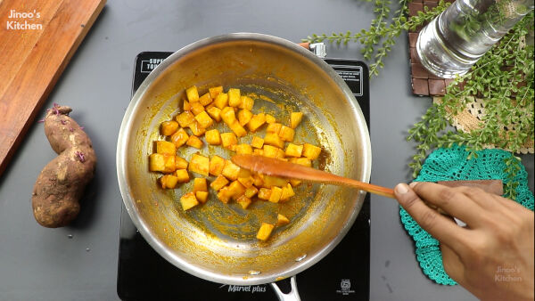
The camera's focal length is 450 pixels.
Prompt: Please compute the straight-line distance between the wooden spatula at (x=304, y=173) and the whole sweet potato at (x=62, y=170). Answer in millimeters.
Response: 255 mm

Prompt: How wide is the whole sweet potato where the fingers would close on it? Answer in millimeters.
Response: 54 mm

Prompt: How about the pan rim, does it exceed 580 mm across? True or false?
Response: False

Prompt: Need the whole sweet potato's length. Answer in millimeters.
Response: 128 mm

